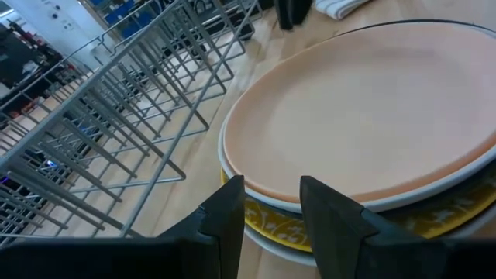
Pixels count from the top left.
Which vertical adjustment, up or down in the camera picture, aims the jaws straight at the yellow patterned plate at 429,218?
I'd say down.
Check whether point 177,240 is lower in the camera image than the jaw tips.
Yes.
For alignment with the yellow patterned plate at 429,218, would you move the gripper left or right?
Right, as far as I can tell.
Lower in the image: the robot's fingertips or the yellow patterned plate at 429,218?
In the image, the yellow patterned plate at 429,218 appears lower than the robot's fingertips.
